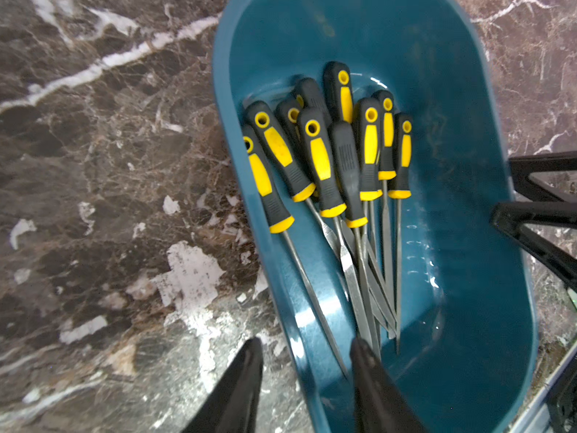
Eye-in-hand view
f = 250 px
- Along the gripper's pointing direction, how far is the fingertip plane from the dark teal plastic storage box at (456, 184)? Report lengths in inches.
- 4.2 in
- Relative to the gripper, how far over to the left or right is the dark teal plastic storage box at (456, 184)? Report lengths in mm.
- Right by 110 mm
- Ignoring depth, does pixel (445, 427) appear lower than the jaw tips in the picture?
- Yes
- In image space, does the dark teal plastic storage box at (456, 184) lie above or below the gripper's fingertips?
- Above
